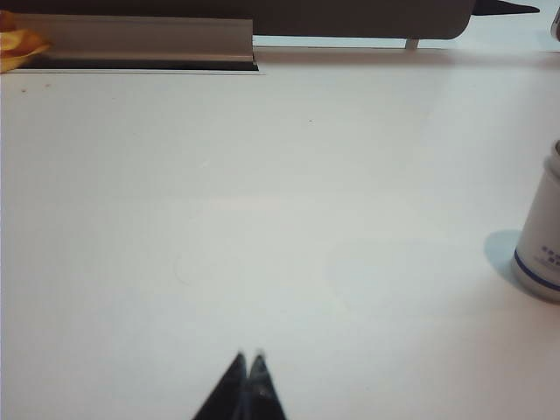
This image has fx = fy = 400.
The remaining forward travel before the fingers are even with the white cup is 160 millimetres.
The side of the gripper that the white cup is on is the right.
